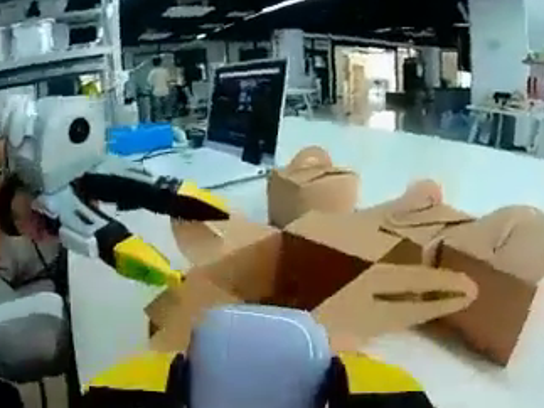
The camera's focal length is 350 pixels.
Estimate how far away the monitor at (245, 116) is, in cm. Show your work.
Physical size ~ 23.5 cm
Edges: (240, 155), (252, 63)
Apparent size = sqrt((252 - 240)**2 + (155 - 63)**2) = 93 px
Distance from the camera = focal length * physical size / apparent size = 350 * 23.5 / 93 = 88.4 cm
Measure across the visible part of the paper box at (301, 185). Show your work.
Physical size ~ 12.5 cm
Edges: (268, 193), (355, 173)
Apparent size = sqrt((355 - 268)**2 + (193 - 173)**2) = 89 px
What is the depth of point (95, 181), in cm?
28.9
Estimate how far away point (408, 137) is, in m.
1.14
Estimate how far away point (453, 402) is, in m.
0.19
